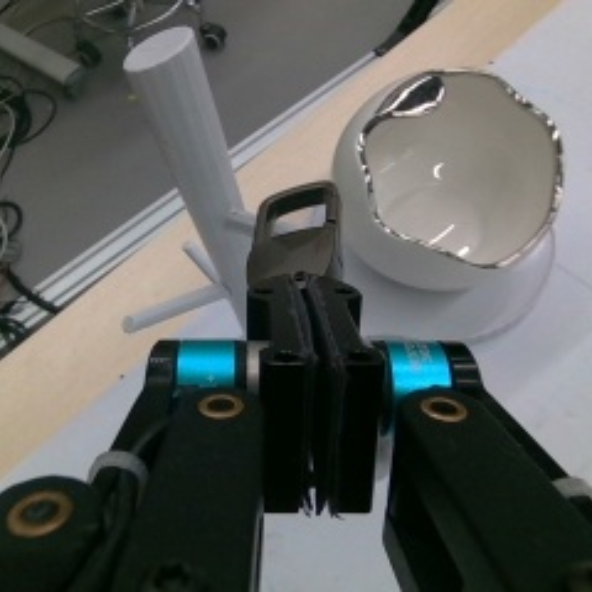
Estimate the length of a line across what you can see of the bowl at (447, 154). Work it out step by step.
Real size ~ 13.5 cm
Edge pixels: (447, 72), (447, 289)
Apparent size = 289 - 72 = 217 px
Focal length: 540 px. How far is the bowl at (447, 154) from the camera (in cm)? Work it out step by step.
Depth = focal length * real size / apparent size = 540 * 13.5 / 217 = 33.6 cm
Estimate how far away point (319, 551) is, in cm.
31.1
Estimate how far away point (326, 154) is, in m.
0.460
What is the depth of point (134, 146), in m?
1.366
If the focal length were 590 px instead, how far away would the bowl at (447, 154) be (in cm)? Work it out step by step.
Depth = focal length * real size / apparent size = 590 * 13.5 / 217 = 36.7 cm
